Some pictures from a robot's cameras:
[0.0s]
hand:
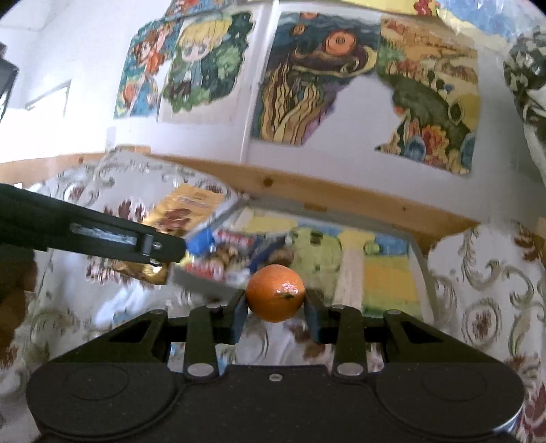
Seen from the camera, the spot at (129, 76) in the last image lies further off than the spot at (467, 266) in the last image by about 34 cm.
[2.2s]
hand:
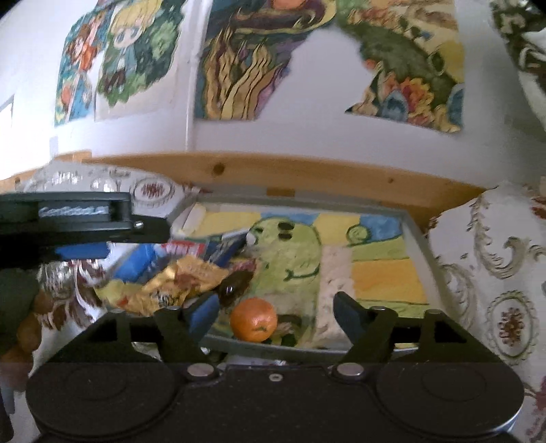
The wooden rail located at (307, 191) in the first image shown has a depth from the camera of 51 cm.
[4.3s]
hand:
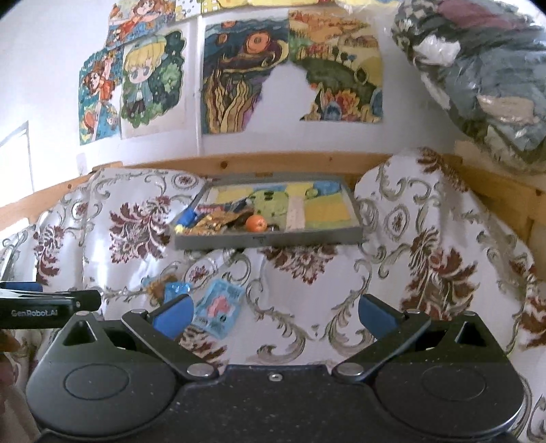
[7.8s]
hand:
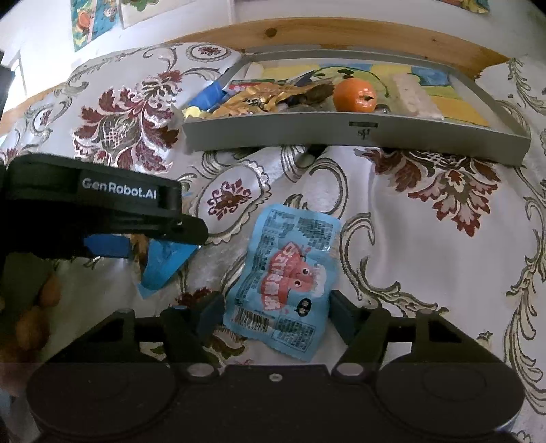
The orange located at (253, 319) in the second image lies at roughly 18 cm from the camera.
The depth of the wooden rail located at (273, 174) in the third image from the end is 41 cm.
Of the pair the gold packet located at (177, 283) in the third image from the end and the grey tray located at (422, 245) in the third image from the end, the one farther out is the grey tray.
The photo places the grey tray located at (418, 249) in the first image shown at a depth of 40 cm.
